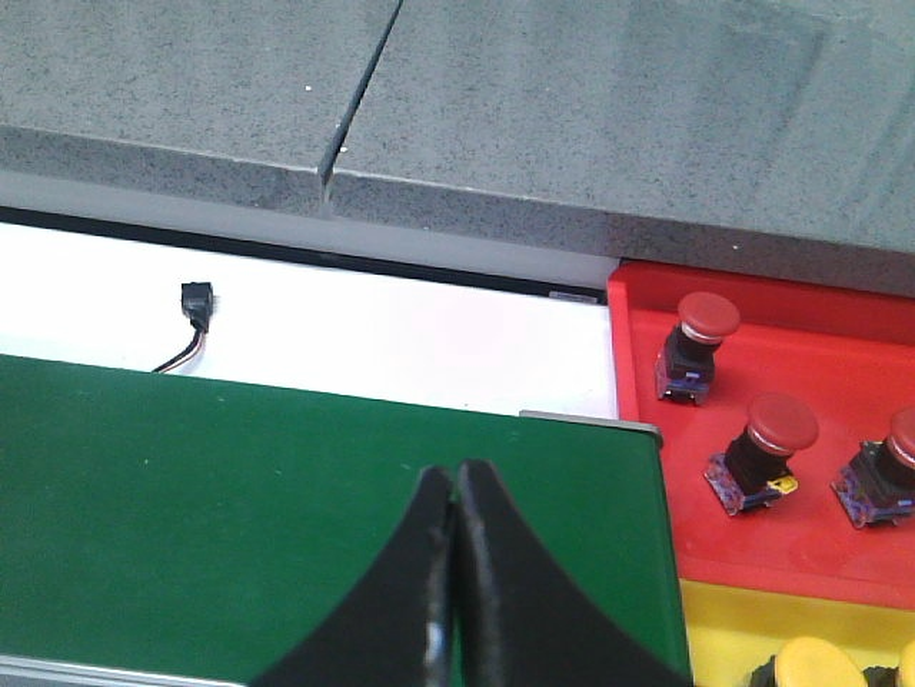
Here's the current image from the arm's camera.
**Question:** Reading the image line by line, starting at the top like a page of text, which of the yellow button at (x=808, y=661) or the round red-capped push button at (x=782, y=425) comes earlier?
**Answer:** The round red-capped push button.

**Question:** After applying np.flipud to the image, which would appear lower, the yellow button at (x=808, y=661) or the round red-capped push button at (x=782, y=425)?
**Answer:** The round red-capped push button.

